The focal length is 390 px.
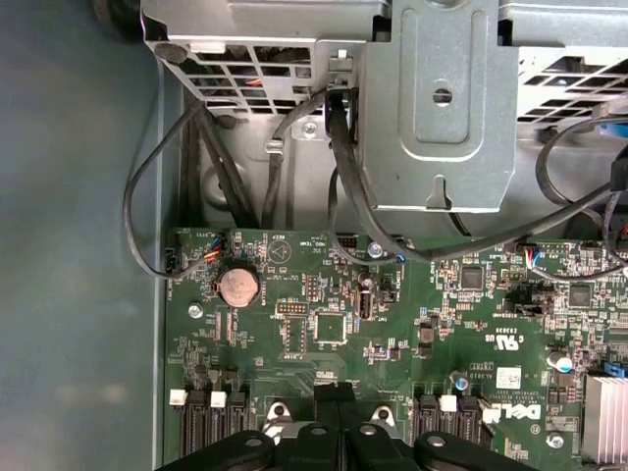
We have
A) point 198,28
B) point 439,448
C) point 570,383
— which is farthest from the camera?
point 570,383

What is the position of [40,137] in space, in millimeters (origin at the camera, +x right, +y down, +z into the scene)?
(-83, -31, 119)

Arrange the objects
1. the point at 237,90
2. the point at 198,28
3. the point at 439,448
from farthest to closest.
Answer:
the point at 237,90 → the point at 198,28 → the point at 439,448

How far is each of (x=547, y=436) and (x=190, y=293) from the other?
206 mm

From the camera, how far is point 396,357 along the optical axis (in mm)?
207

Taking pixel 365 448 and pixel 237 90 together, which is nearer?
pixel 365 448

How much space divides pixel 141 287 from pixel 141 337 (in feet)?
0.081

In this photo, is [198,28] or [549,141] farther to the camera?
[549,141]

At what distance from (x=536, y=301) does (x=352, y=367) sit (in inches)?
4.04

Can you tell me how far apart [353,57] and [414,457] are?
124mm

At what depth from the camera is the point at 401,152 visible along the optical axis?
12.3 centimetres

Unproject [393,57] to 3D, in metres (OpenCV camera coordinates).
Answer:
(0.026, -0.057, 0.122)

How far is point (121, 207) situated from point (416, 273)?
14.6 centimetres

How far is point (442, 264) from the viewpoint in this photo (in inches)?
8.08

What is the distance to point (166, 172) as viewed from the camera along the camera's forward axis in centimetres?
20.4

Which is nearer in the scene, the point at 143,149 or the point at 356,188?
the point at 356,188

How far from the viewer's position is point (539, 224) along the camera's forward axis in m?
0.191

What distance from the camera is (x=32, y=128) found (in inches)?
4.54

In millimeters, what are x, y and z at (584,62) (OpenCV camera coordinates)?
(92, -60, 130)

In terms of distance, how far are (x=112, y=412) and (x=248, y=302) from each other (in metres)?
0.076

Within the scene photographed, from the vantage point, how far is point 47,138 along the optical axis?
0.398 ft

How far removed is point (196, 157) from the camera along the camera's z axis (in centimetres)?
22.0

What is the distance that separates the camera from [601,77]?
145 millimetres
